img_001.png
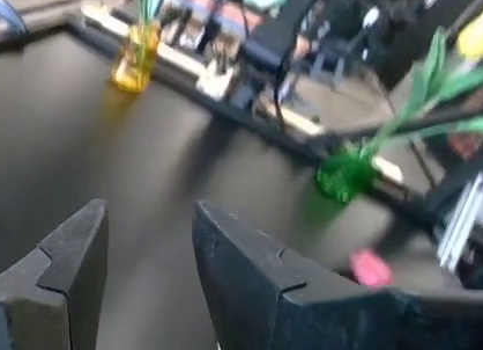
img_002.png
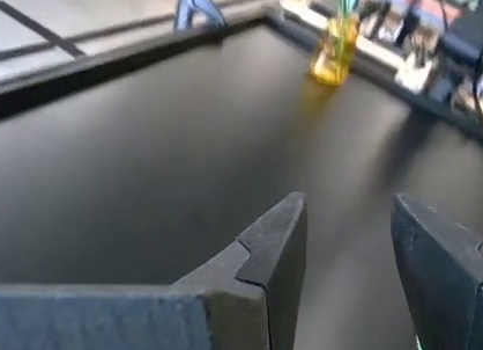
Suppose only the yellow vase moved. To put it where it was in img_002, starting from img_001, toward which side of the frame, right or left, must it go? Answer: right
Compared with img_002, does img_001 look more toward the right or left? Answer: right
